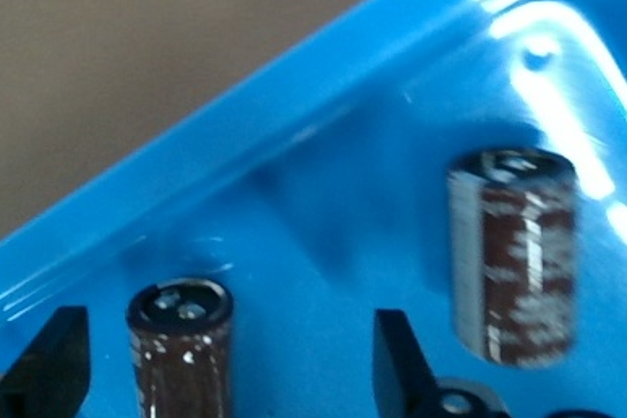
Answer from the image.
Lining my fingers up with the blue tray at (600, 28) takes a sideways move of 8.9cm right.
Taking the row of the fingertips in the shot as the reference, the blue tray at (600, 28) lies above it.
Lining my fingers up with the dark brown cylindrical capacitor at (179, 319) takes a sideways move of 1.3cm left.
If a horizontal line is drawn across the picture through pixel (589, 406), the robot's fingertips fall above it.
